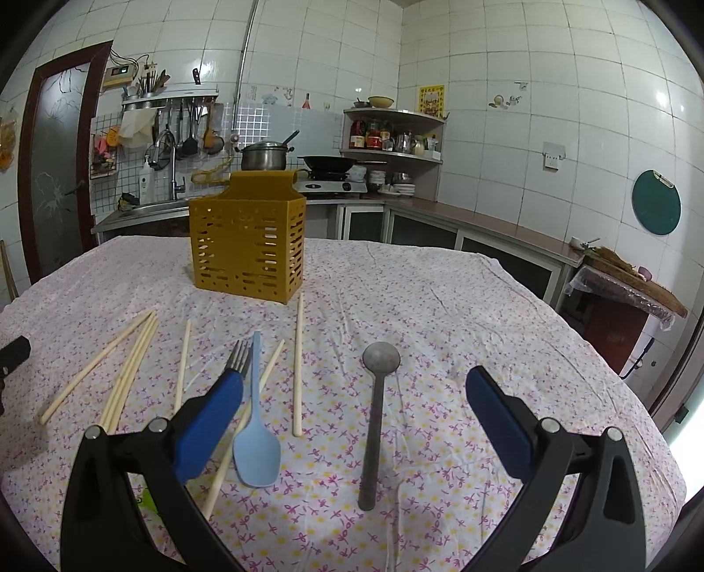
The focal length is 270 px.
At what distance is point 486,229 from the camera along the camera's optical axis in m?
1.06

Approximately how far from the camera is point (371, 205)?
149.6 centimetres

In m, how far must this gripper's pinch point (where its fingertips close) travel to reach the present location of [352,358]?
0.13

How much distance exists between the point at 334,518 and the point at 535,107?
1939 mm

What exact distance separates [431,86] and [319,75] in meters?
0.87

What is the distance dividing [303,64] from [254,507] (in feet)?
6.99

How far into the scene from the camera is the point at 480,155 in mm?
1518

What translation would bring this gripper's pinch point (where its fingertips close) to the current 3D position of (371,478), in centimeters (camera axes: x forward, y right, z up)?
(1.3, 1.1, -8.5)

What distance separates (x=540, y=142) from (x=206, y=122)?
1.98 metres

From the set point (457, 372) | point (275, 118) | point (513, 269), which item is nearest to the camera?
point (457, 372)

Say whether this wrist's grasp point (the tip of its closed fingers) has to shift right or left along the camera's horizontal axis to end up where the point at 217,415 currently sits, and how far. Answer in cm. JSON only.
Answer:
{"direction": "left", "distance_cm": 4.8}

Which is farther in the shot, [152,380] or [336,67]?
[336,67]

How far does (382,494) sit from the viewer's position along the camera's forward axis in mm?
132

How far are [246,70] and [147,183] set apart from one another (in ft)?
3.04

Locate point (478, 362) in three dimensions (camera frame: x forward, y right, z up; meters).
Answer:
(0.259, 0.133, -0.078)

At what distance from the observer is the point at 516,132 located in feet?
4.11

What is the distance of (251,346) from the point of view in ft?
0.84

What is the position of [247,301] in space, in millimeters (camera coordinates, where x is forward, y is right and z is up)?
(339, -138, -16)

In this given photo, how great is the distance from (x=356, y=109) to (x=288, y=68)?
0.58 metres

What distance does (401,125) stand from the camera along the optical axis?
1824mm

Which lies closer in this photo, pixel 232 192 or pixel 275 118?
pixel 232 192

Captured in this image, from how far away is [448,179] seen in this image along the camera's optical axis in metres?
1.77

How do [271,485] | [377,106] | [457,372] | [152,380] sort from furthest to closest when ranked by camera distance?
1. [377,106]
2. [457,372]
3. [152,380]
4. [271,485]

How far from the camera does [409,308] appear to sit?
0.36 metres

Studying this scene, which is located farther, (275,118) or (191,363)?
(275,118)

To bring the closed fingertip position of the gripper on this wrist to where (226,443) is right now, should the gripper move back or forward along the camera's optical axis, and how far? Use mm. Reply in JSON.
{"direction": "forward", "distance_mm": 24}

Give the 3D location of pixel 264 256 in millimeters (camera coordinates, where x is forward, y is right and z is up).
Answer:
(325, -110, 41)
